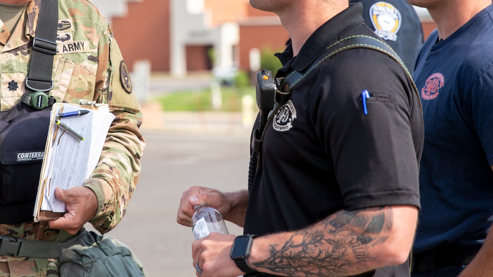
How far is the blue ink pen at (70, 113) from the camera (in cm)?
238.9
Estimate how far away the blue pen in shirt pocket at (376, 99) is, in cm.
159.7
